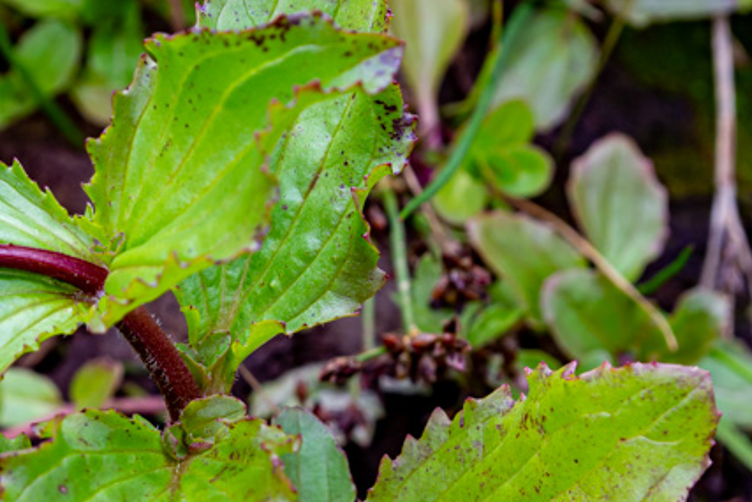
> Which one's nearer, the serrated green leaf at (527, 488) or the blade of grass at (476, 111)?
The serrated green leaf
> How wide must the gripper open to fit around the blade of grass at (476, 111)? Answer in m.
Roughly 0.003 m
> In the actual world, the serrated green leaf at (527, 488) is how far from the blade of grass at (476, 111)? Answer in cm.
Roughly 10.5 cm
